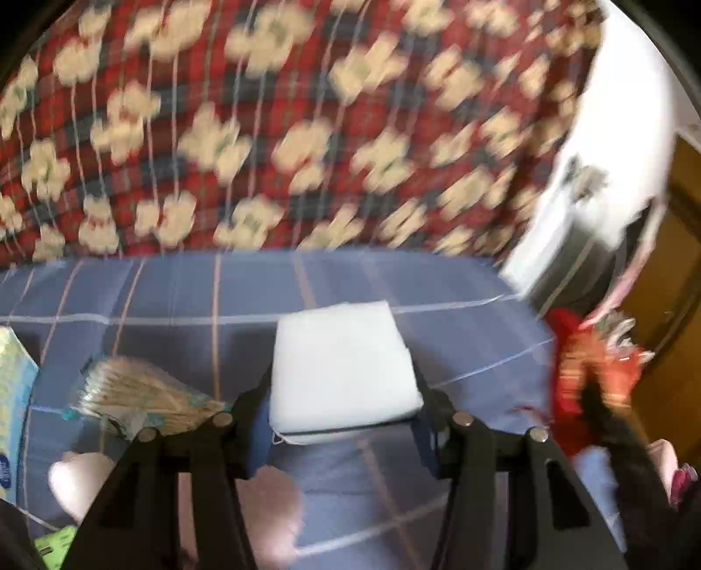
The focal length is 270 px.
**Question:** Say the depth of the spot at (352,418). Report lengths in m. No need to be exact. Leave out the unit.
**Answer:** 0.09

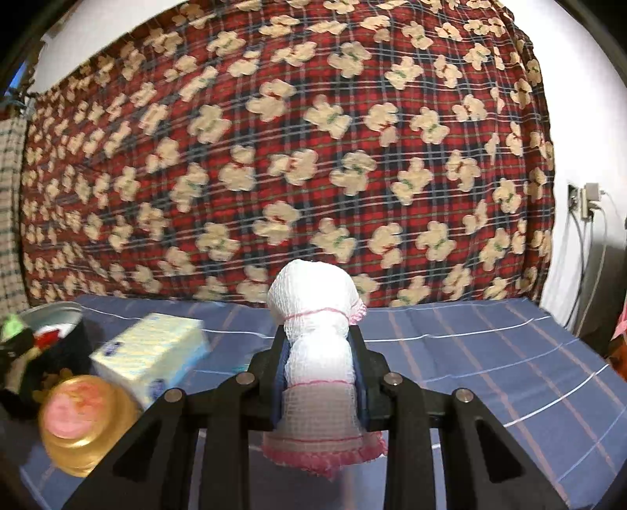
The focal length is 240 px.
**Question:** Say the depth of the spot at (464,168). Report lengths in m. No need to be exact. Leave out the unit.
**Answer:** 0.35

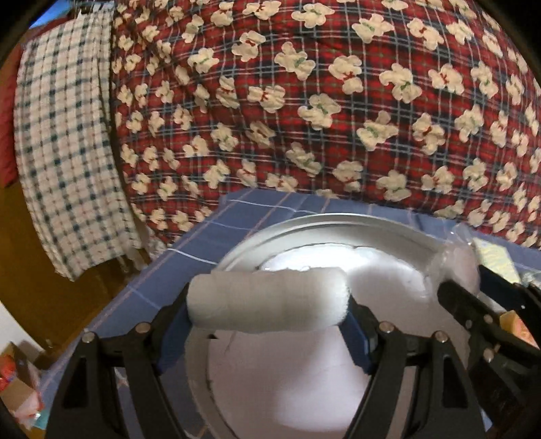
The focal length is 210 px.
**Question:** Say the depth of the spot at (325,258). Report lengths in m. No need to be exact. Leave out the unit.
**Answer:** 0.25

